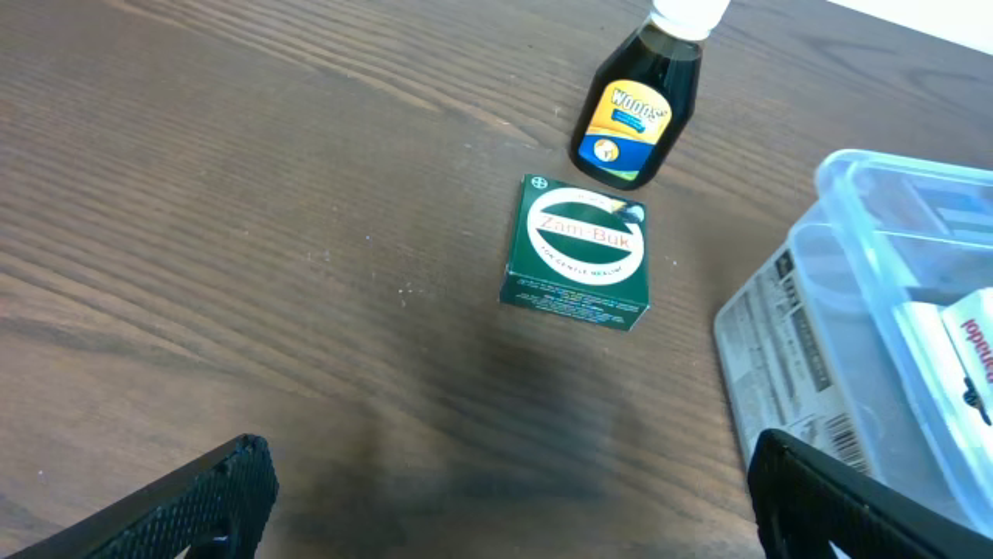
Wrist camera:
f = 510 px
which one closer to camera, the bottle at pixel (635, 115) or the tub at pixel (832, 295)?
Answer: Should be the tub.
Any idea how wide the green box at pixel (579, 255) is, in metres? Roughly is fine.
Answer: roughly 0.06 metres
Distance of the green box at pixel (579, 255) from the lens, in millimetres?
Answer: Close to 226 millimetres.
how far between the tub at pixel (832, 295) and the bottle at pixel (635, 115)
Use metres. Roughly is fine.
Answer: It's about 0.13 metres.
